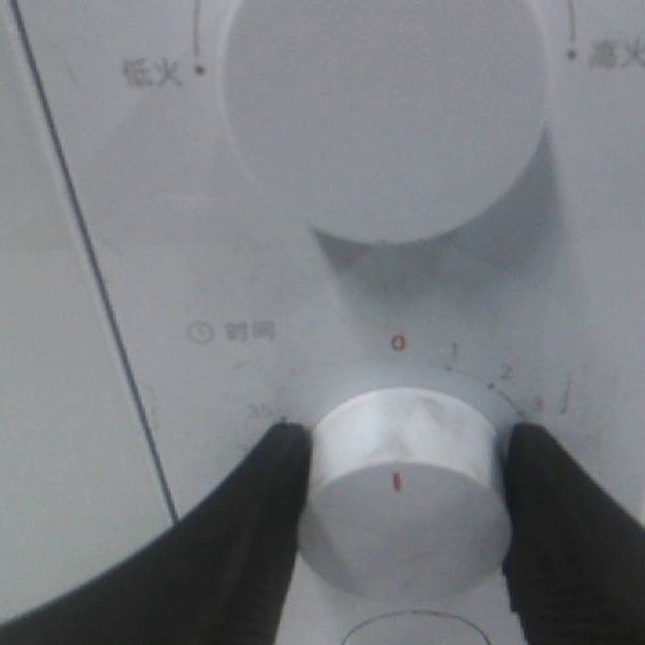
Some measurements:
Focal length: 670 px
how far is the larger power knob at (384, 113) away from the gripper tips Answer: Approx. 6.9 centimetres.
